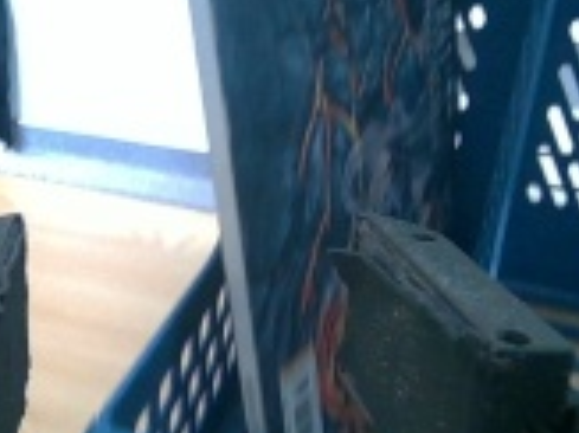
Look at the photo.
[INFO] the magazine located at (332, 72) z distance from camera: 9.9in
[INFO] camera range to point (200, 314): 9.8in
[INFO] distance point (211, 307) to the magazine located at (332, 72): 3.4in
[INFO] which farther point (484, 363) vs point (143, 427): point (143, 427)
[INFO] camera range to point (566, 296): 16.1in
